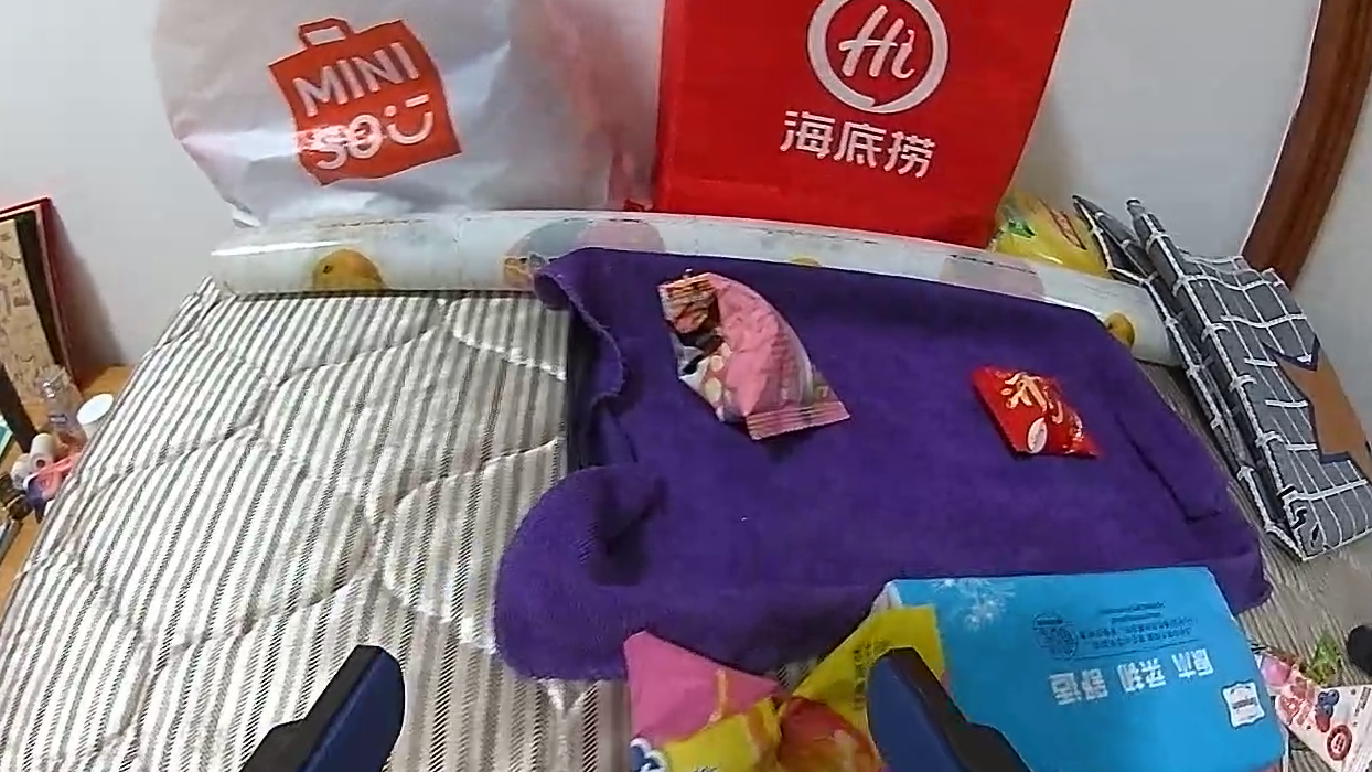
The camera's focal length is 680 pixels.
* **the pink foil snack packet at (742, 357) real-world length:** 7.7cm
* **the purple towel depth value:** 24.9cm
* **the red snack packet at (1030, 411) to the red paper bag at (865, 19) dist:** 23.1cm
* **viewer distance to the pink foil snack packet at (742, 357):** 26.5cm
